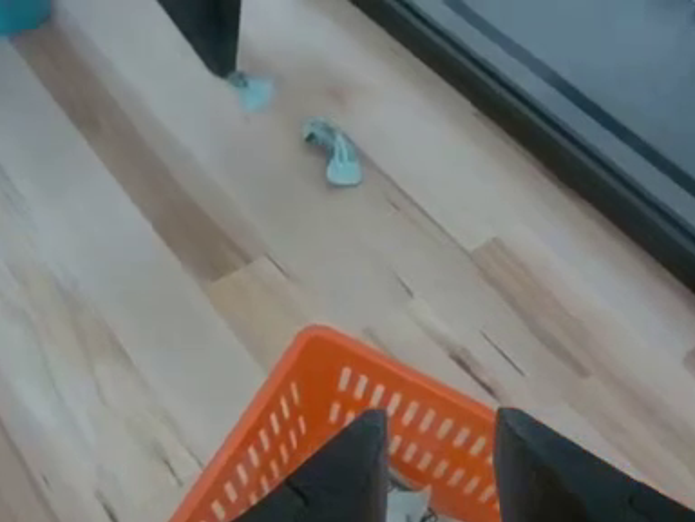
1. The black frame rail seen at (619, 218) would fall on which page of a book spread, left or right, if the image is printed as-is?
right
2. If I put my fingers on the right side of the packet seen at (248, 87), from the camera's view, are they between the packet seen at (248, 87) and the black frame rail seen at (619, 218)?
yes
3. If a loop walks image rows from top to bottom, which of the black frame rail seen at (619, 218) or the packet seen at (248, 87) does it hit first?
the packet
4. If y grows downward from the top of the photo, does the packet seen at (248, 87) have a bigger y than the black frame rail seen at (619, 218)?
no
